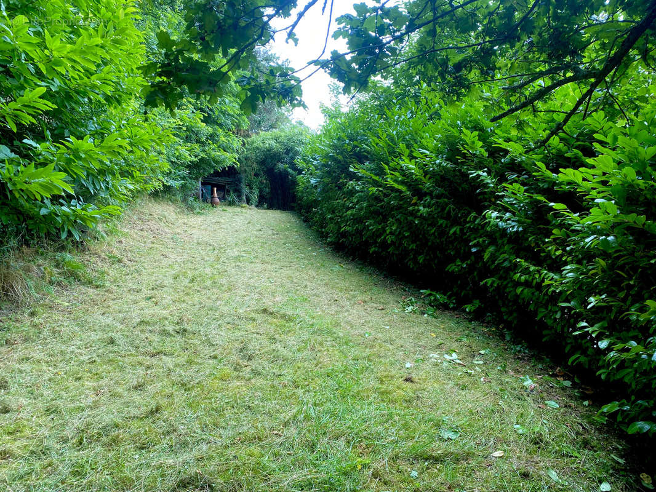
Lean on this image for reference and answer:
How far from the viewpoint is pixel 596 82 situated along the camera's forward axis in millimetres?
1389

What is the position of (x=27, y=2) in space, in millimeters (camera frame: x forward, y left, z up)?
(2398, 2401, 1944)

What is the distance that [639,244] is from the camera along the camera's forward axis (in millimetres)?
1553

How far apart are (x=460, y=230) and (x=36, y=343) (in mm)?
4222

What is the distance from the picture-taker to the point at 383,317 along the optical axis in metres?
3.53

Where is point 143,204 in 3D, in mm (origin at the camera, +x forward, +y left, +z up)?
(6816, 4184, 943)

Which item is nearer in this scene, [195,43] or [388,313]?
[195,43]

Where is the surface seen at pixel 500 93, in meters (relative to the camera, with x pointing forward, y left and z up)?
(2.13, -1.22, 1.08)

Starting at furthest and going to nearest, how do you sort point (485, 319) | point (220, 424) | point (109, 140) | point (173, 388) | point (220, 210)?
1. point (220, 210)
2. point (485, 319)
3. point (109, 140)
4. point (173, 388)
5. point (220, 424)

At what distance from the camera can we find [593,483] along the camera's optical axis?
1.47 m

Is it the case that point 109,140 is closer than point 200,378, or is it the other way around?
point 200,378

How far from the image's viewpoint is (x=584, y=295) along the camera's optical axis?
75.0 inches

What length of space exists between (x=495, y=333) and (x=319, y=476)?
2.38m

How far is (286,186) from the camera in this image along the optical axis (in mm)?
15336

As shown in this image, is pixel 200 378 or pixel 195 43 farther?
pixel 200 378

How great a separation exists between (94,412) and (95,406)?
2.7 inches

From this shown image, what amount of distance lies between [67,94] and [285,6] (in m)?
2.63

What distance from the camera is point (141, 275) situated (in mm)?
4160

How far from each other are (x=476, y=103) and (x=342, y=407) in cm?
334

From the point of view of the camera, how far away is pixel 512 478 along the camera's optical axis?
4.91ft

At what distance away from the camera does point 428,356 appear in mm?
2676

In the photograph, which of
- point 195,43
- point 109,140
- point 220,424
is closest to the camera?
point 195,43

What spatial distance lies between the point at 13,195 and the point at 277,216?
8419mm
